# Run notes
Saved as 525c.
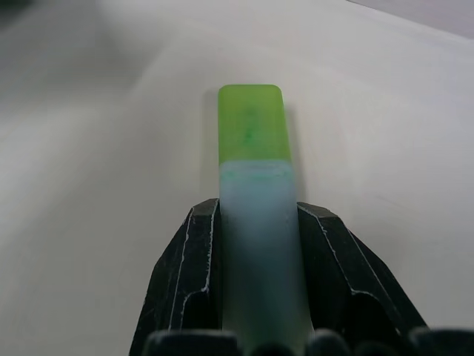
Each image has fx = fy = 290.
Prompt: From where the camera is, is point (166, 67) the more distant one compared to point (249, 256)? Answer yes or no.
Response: Yes.

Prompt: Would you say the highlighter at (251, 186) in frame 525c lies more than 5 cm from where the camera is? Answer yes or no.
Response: Yes.

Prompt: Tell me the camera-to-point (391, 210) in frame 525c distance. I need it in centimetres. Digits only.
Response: 11.8

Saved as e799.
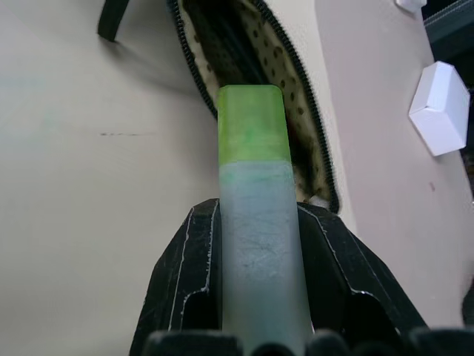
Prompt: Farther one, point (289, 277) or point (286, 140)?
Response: point (286, 140)

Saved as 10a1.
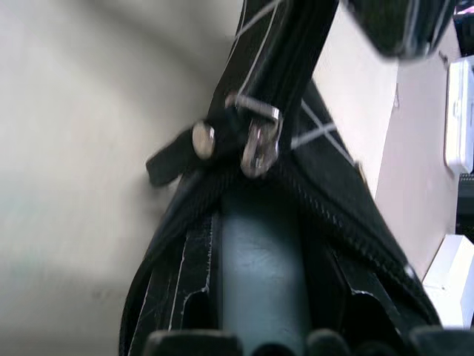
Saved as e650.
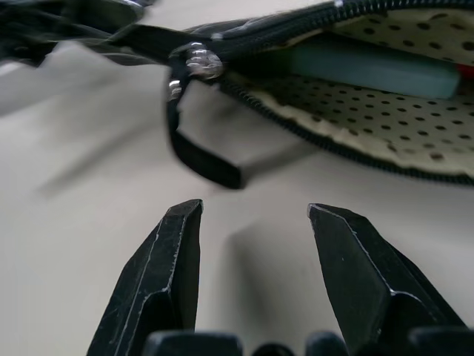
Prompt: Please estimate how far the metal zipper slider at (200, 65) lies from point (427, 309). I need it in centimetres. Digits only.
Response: 9.6

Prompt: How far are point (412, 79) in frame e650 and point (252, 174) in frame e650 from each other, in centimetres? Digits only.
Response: 9.6

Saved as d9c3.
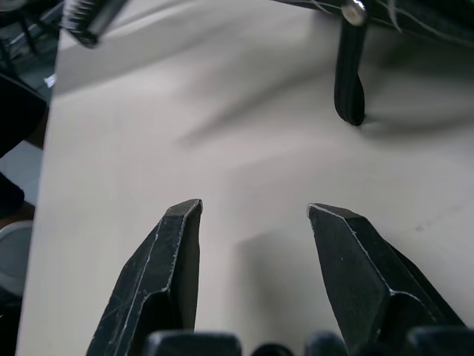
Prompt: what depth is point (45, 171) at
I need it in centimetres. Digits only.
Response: 18.8

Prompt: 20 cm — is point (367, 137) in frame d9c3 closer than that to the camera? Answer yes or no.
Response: Yes.

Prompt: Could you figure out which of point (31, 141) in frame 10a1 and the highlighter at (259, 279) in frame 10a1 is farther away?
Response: point (31, 141) in frame 10a1

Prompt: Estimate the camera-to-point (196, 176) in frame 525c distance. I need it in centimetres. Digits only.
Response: 12.1

